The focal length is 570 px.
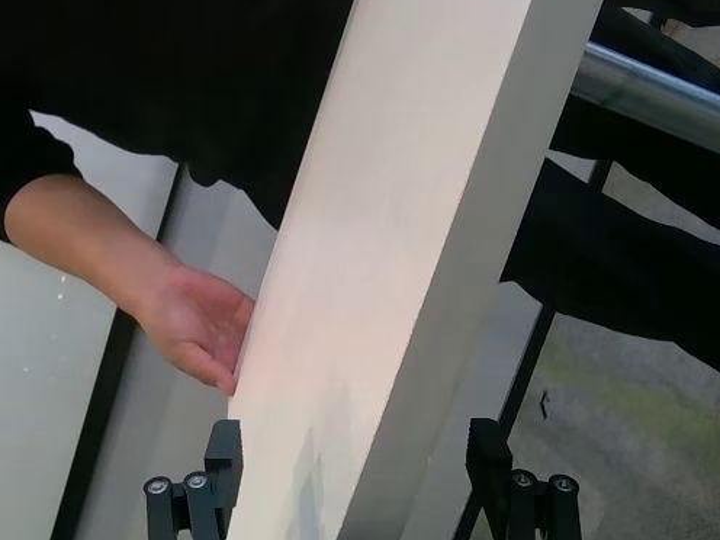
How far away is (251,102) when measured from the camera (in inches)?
22.13

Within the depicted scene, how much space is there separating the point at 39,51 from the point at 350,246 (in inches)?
17.50

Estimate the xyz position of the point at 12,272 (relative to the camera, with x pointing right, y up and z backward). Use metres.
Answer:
(-0.783, -0.004, -1.224)

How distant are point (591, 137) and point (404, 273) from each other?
0.634m

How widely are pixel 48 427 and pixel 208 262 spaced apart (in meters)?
0.552

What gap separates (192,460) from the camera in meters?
1.368

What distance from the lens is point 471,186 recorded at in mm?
137

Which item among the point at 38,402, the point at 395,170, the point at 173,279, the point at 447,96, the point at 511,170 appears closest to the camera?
the point at 511,170

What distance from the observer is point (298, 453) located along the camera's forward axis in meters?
0.211

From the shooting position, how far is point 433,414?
0.473 ft

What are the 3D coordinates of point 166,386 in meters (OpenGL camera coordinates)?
(-0.466, -0.282, -1.331)

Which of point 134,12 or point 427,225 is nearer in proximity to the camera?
point 427,225

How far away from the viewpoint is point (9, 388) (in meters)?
1.258

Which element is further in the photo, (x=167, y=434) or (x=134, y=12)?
(x=167, y=434)

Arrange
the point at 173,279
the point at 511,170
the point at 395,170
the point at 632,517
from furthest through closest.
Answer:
the point at 632,517, the point at 173,279, the point at 395,170, the point at 511,170

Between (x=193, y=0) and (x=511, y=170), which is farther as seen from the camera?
(x=193, y=0)

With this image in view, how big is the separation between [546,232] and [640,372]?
629 mm

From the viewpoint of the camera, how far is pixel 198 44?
1.716 ft

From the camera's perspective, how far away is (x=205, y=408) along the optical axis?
4.450ft

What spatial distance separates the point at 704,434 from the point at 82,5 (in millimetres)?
1059

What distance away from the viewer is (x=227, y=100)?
1.832 feet

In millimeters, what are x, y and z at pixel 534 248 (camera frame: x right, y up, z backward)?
(198, 23, -666)
